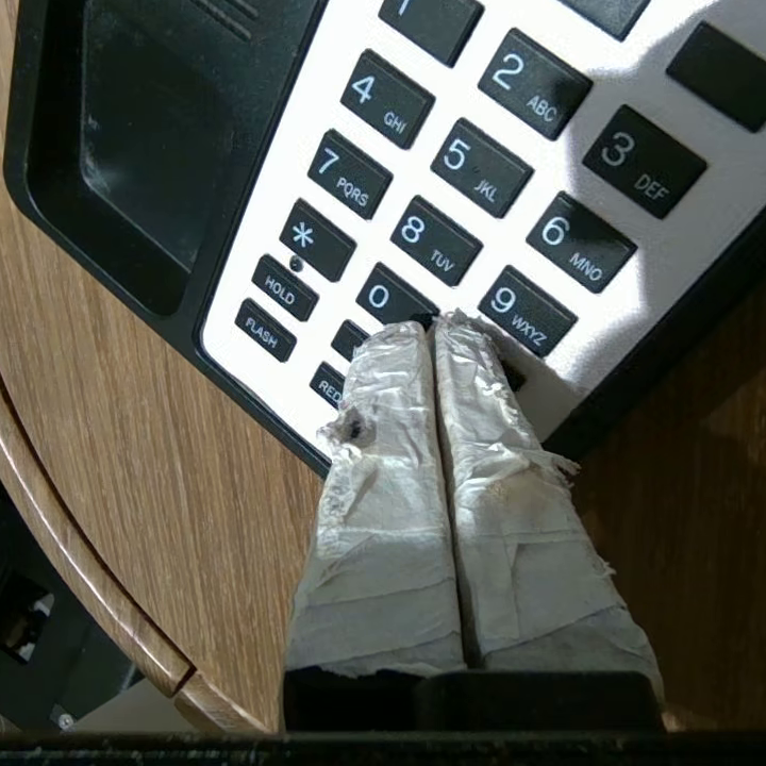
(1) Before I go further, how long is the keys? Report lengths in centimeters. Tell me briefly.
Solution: The maximum extent of the keys is roughly 1.5 cm.
